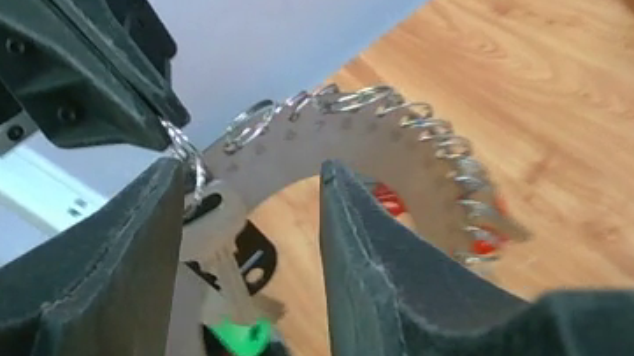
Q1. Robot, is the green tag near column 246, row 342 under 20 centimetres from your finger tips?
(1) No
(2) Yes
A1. 2

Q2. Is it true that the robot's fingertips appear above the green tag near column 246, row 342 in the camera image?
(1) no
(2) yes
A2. 2

